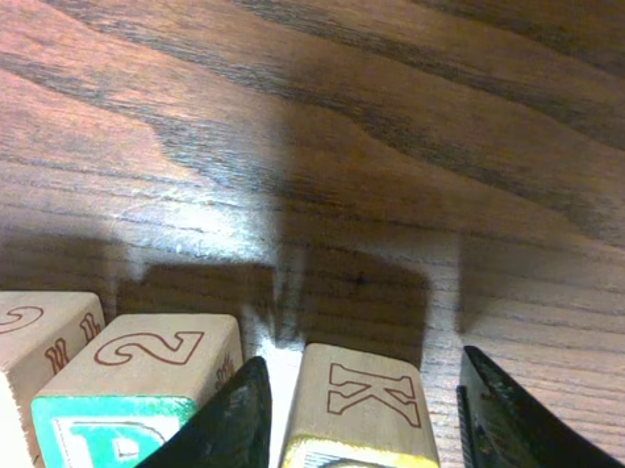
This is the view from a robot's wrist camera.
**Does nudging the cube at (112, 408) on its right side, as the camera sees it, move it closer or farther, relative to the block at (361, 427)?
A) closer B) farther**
B) farther

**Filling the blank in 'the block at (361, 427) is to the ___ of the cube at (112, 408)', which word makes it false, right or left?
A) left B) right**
A) left

